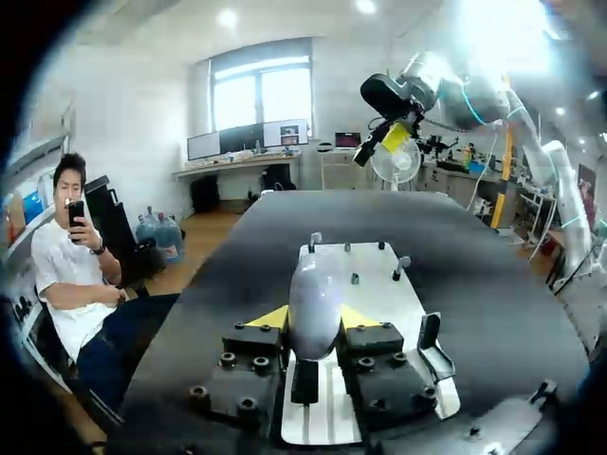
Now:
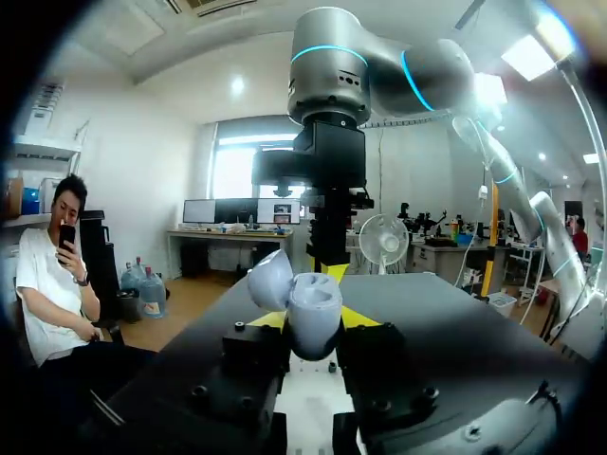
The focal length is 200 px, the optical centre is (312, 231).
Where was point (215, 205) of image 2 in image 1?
[219, 136]
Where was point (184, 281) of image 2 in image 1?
[197, 217]
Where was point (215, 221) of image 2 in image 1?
[221, 152]
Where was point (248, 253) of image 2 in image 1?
[259, 178]
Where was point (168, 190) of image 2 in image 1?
[168, 134]
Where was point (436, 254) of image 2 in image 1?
[448, 177]
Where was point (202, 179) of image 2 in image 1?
[202, 114]
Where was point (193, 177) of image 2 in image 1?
[192, 115]
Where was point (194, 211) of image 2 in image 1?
[199, 147]
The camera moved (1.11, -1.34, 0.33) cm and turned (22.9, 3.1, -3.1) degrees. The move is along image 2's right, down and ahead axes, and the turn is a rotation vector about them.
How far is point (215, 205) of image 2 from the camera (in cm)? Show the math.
Same point in image 1: (219, 136)
Lens distortion: too large to triangulate
Estimated depth ≈ 247.9 cm
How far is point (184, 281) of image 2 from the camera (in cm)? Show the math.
Same point in image 1: (197, 217)
Lens distortion: too large to triangulate
Estimated depth ≈ 231.8 cm
